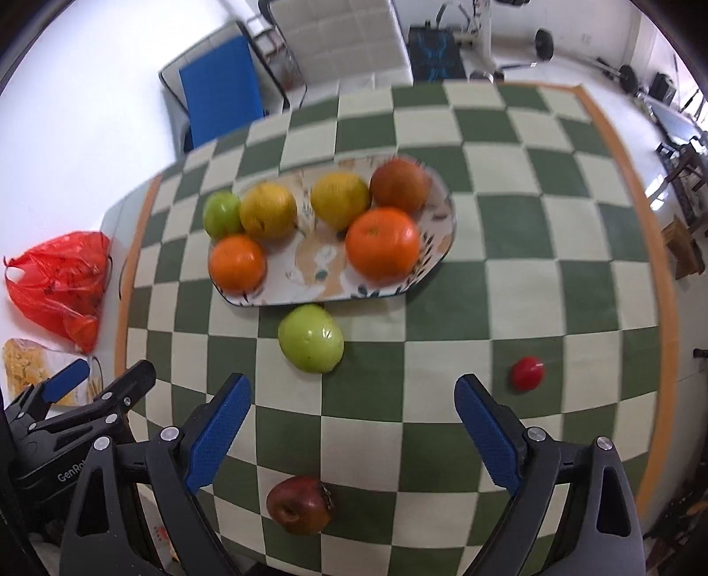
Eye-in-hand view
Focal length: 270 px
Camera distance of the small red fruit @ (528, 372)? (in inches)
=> 7.3in
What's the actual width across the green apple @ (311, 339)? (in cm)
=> 5.1cm
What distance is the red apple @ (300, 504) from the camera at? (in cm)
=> 18.7cm
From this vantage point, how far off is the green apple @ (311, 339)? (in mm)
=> 214mm
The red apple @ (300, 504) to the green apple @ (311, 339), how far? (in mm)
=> 150mm
